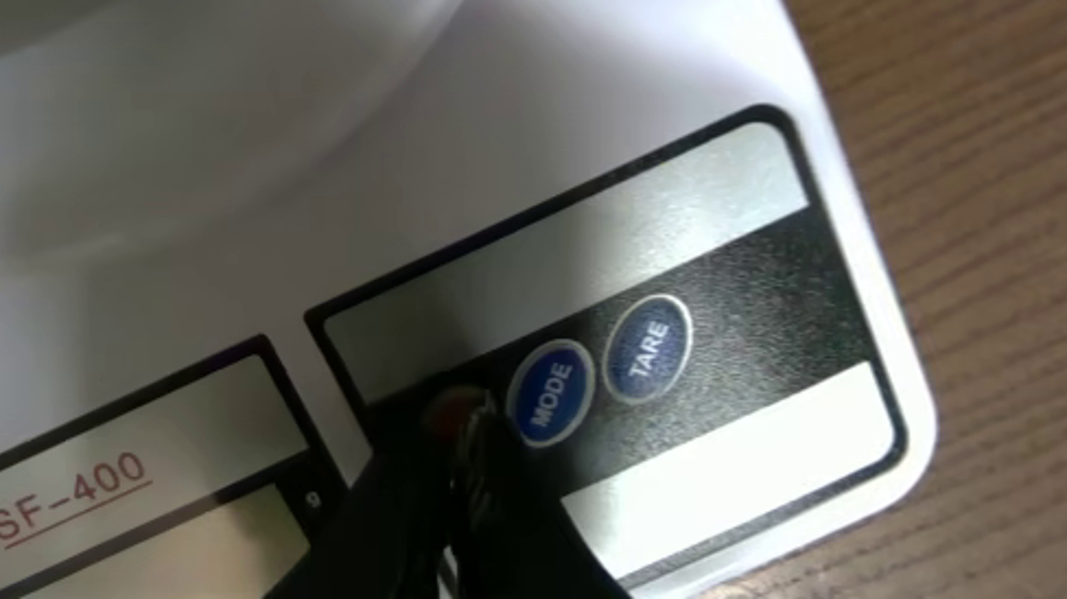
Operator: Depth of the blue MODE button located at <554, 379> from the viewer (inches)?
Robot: about 3.8 in
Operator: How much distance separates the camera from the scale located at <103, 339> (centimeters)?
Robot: about 9.3 cm
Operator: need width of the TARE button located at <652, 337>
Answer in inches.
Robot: about 0.4 in
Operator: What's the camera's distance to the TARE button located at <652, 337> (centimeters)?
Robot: about 9.6 cm
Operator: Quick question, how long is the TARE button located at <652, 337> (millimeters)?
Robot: about 16 mm
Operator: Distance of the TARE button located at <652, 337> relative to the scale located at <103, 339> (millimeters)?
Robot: about 73 mm
